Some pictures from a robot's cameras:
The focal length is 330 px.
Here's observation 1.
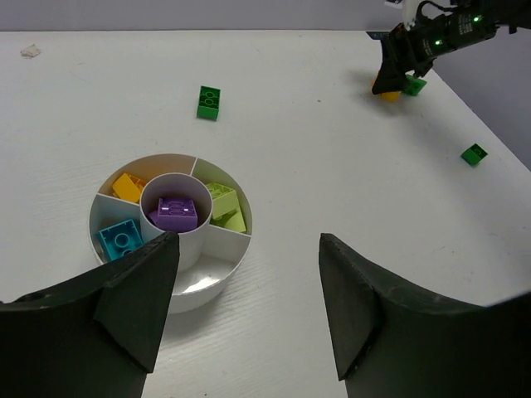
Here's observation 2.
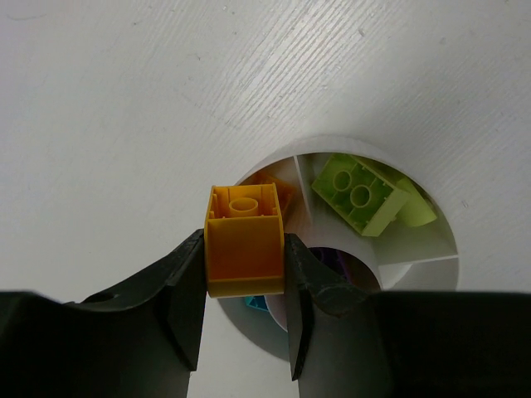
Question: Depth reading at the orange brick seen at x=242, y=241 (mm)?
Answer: Around 135 millimetres.

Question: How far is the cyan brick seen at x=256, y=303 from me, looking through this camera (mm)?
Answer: Close to 238 millimetres.

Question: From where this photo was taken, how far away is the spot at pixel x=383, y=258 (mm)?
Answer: 186 millimetres or so.

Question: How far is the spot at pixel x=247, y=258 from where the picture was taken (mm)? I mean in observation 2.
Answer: The spot at pixel x=247, y=258 sits about 135 millimetres away.

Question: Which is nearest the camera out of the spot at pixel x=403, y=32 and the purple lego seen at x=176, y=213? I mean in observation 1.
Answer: Closer: the purple lego seen at x=176, y=213

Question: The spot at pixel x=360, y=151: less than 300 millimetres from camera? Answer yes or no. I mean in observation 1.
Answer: no

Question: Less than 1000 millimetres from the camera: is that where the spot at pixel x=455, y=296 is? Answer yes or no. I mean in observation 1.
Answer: yes

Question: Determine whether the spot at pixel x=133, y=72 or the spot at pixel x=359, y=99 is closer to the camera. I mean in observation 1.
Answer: The closer one is the spot at pixel x=133, y=72.

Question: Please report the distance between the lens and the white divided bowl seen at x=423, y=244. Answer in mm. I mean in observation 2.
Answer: Maybe 185 millimetres.

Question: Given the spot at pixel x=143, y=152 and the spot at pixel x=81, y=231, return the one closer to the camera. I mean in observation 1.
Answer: It looks like the spot at pixel x=81, y=231 is nearer.

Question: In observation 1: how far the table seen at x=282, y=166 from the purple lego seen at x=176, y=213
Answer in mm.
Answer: Best guess: 251 millimetres.

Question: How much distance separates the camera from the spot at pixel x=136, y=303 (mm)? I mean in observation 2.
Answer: I'd estimate 67 millimetres.

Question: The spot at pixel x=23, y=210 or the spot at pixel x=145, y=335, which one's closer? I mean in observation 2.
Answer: That's the spot at pixel x=145, y=335.

